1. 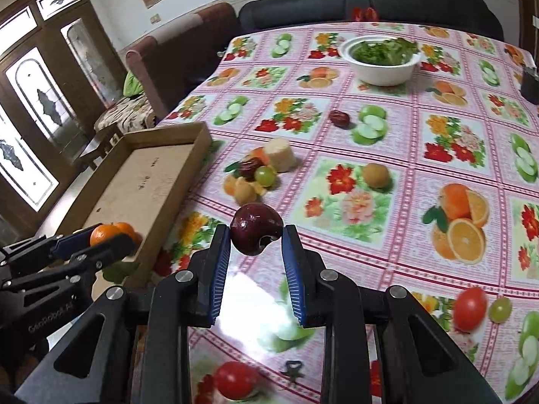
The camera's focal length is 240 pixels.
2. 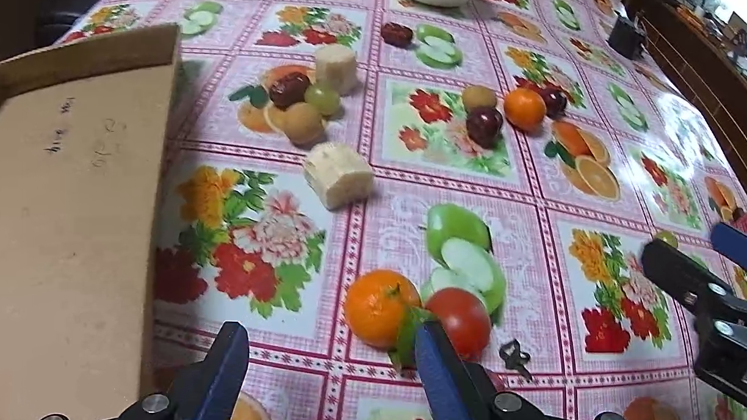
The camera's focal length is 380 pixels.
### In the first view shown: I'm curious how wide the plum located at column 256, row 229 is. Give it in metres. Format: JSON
{"value_m": 0.028}

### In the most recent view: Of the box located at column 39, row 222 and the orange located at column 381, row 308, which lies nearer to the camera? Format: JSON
{"value": "orange"}

